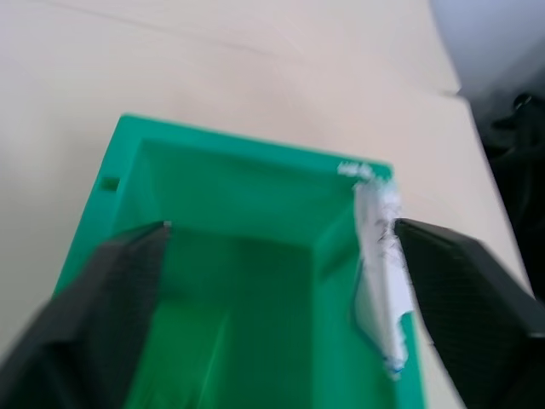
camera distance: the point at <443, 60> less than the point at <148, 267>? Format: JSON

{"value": false}

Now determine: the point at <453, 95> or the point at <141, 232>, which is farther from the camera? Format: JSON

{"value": "point at <453, 95>"}

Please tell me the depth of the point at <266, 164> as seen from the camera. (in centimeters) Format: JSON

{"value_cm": 13.8}

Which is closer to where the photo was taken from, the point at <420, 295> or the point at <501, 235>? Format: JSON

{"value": "point at <420, 295>"}

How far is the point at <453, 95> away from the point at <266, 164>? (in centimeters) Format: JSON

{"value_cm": 27.8}

